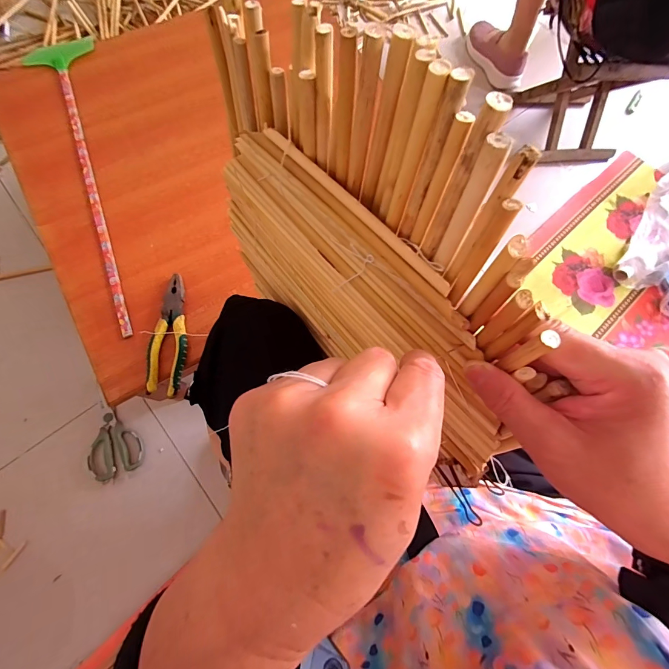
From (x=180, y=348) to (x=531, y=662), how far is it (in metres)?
0.500

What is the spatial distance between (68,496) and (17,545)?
0.365ft

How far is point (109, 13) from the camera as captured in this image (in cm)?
100.5

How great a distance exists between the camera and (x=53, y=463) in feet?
2.389

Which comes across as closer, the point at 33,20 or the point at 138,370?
the point at 138,370

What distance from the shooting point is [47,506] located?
0.736 metres

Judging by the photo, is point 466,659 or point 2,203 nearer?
point 466,659

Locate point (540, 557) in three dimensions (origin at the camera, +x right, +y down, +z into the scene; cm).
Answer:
(14.4, 15.6, 24.2)

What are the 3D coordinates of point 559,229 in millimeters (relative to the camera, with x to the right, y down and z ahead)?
(579, -270, 886)

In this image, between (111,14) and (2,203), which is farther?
(111,14)

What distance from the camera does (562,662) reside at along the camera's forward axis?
181mm

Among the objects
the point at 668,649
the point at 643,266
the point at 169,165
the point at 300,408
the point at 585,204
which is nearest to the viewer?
the point at 300,408

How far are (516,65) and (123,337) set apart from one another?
3.915 feet

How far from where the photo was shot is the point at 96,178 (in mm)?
610

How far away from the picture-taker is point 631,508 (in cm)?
16.3

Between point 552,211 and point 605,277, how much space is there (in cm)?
21.3

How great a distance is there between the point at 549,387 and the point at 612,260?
0.914 metres

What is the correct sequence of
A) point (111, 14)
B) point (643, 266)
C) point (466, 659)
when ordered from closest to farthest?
point (466, 659)
point (643, 266)
point (111, 14)

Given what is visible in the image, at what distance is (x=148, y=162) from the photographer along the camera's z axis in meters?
0.630

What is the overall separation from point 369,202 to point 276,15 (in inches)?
31.27

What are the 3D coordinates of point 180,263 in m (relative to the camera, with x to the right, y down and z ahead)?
(-0.256, -0.118, 0.572)

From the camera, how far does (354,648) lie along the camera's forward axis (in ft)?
0.848

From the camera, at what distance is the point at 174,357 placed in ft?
1.698
